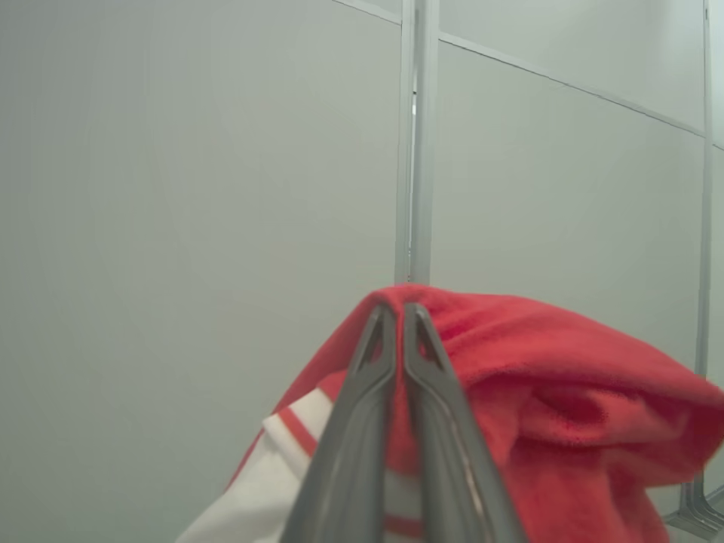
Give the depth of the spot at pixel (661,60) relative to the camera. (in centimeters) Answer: Around 88.3 centimeters.
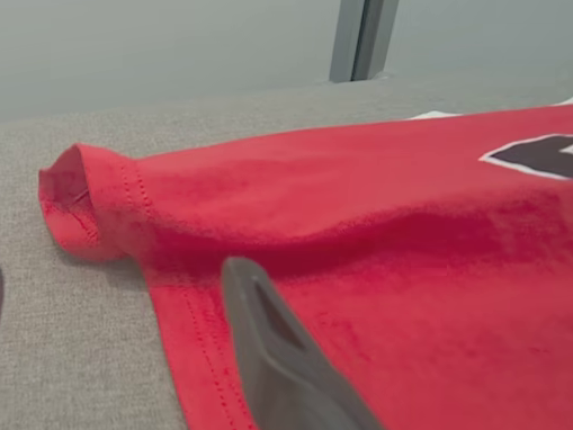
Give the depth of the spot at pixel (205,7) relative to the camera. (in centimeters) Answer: Around 58.4 centimeters.
